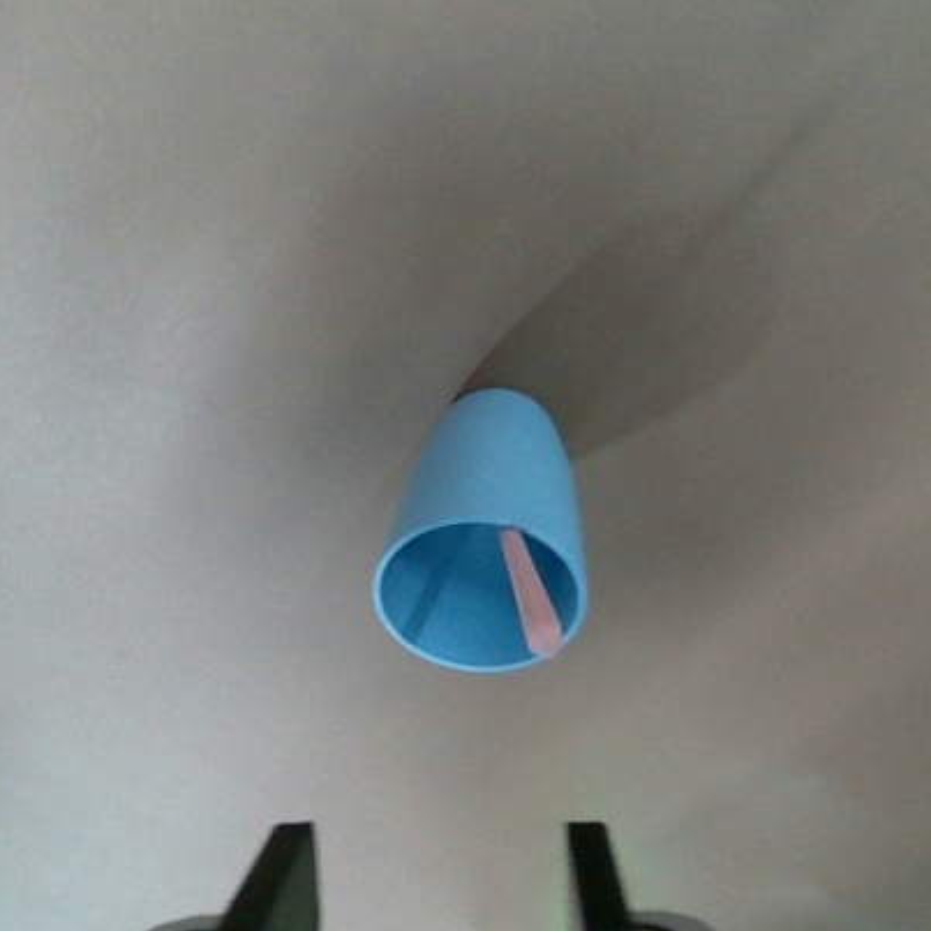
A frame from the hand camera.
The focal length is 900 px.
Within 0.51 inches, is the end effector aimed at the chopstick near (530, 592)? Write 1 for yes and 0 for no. 0
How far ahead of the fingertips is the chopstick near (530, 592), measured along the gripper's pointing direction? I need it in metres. 0.169
